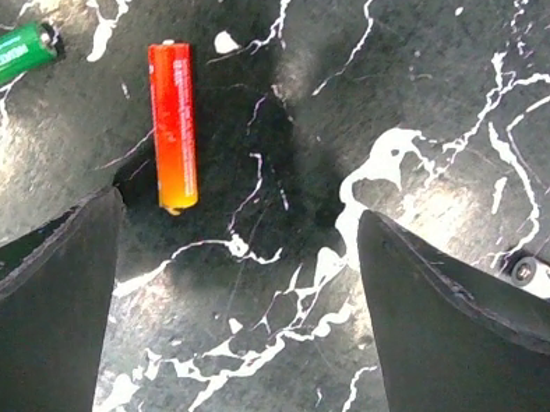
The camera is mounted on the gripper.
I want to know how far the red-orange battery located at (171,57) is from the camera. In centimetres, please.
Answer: Maybe 13.7 centimetres.
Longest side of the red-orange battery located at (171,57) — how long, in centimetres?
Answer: About 4.5 centimetres, I think.
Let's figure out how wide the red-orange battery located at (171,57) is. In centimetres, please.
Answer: It's about 1.0 centimetres across.
